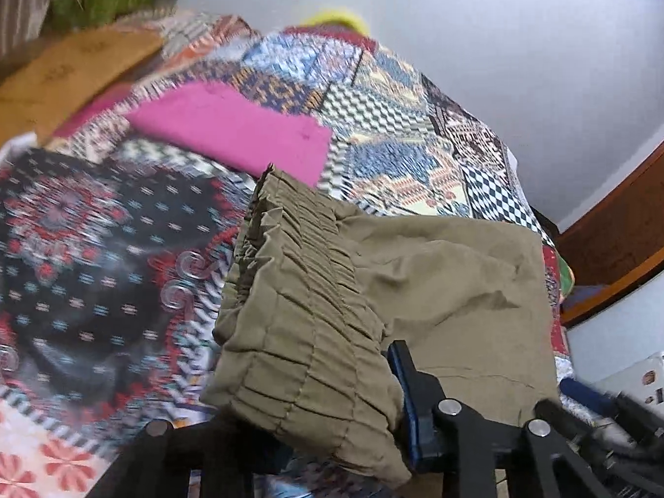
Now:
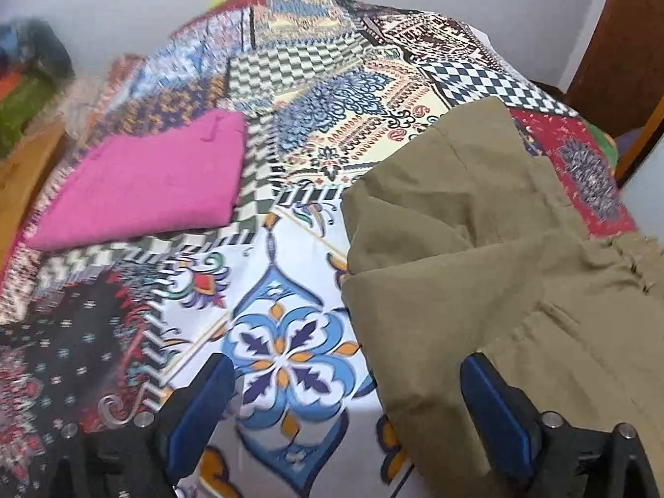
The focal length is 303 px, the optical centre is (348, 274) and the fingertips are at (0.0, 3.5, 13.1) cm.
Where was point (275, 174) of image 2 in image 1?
[344, 187]
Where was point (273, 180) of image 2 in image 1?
[343, 189]
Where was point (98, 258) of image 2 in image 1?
[198, 165]
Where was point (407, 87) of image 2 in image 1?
[447, 176]
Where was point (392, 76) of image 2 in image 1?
[441, 164]
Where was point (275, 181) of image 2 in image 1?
[344, 190]
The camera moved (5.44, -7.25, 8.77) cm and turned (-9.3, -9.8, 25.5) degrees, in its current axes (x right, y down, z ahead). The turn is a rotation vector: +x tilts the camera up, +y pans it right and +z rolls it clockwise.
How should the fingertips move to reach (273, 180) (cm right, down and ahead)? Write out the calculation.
In image 1: (343, 189)
Lens distortion: small
Corrected for the turn = (343, 189) rotated by (9.3, 9.8, -25.5) degrees = (345, 134)
Disparity in x = 345 - 273 = 72 px
Pixels from centre = 345 - 348 = -3 px
Depth = (focal length * move right - pixels from centre * move ahead) / disparity = (303 * 5.44 - (-3) * 8.77) / 72 = (1648.32 - (-26.31)) / 72 = 1674.63 / 72 = 23.3 cm
Right of the camera ~ -6.1 cm
Down from the camera ~ -7.7 cm
From the fingertips = (right, down, depth) - fingertips = (-6.1, -7.7, 23.3) - (0.0, 3.5, 13.1) = (-6.1, -11.2, 10.2) cm
If I closed now, would that point be between the fingertips? no
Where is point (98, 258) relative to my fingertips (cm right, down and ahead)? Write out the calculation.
In image 1: (198, 165)
Lens distortion: too large to triangulate
Estimated depth ~ 18.1 cm
Right of the camera ~ -20.0 cm
Down from the camera ~ -1.3 cm
From the fingertips = (right, down, depth) - fingertips = (-20.0, -1.3, 18.1) - (0.0, 3.5, 13.1) = (-20.0, -4.8, 5.0) cm
If I closed now, would that point be between the fingertips? no
